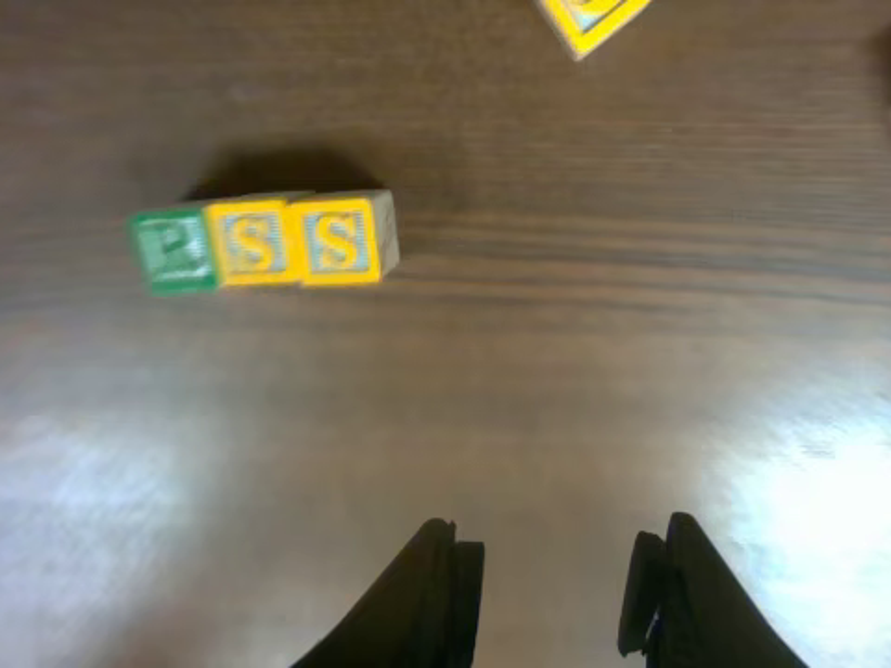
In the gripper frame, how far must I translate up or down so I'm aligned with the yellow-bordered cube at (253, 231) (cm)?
1.4 up

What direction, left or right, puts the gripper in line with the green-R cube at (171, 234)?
left

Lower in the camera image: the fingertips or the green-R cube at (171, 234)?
the fingertips

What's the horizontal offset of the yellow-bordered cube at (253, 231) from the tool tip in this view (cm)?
9.6 to the left

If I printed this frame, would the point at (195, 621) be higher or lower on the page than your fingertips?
lower

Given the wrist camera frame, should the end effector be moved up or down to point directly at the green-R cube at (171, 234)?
up

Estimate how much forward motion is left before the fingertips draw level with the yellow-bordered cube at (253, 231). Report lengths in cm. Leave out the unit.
13.9

